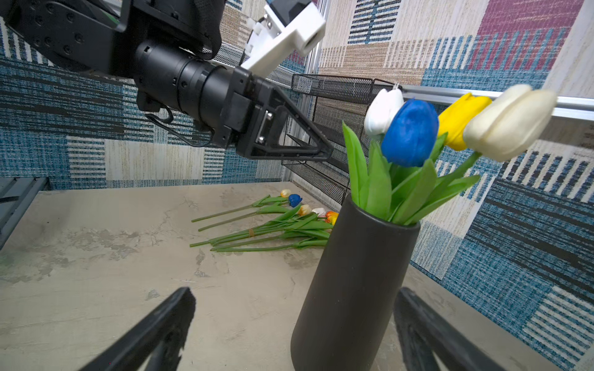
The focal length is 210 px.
Q: If I want the fingers aimed exactly at the yellow tulip @ (467,107), how do I shift them without going forward? In cm, please.
A: 14.5 right; 6.2 up
Q: If I want the fingers aimed exactly at the black vase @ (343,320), how do I shift them without going forward? In cm, please.
A: 5.0 right; 11.5 down
Q: From the tips of the fingers, how far forward along the approach axis is the yellow tulip @ (467,107)? In cm, please.
A: 11.7
